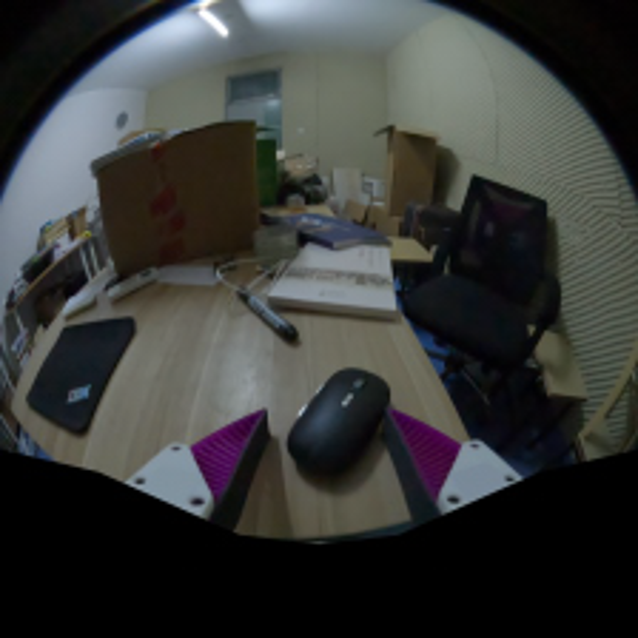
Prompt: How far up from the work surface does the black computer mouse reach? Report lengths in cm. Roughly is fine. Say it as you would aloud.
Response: four centimetres

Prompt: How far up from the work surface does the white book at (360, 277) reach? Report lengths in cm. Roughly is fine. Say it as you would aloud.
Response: two centimetres

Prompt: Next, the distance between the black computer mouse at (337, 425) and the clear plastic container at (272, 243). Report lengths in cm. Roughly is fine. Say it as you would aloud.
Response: thirty-nine centimetres

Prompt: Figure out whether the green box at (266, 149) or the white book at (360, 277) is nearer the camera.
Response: the white book

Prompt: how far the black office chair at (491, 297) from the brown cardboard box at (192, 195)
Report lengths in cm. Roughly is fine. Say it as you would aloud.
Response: one hundred thirteen centimetres

